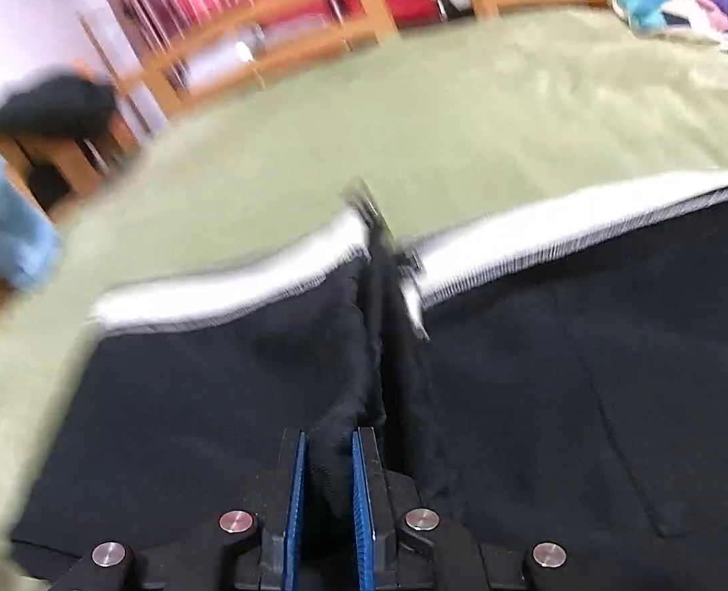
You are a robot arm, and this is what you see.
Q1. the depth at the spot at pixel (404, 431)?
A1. 15.9 cm

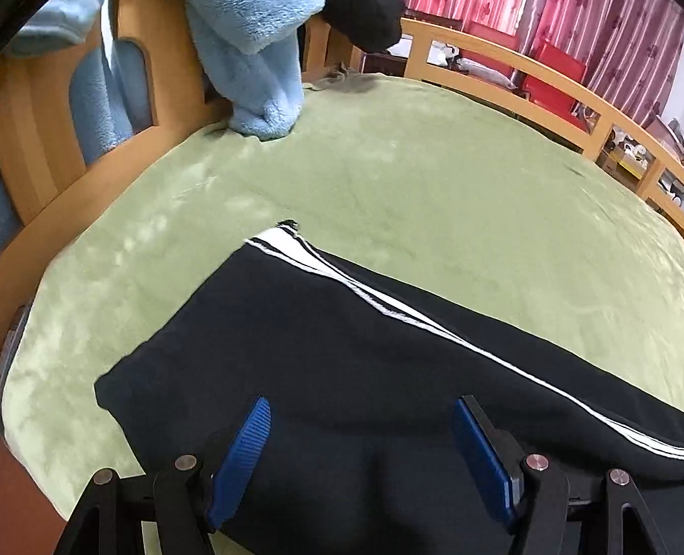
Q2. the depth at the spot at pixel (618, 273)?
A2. 37.4 cm

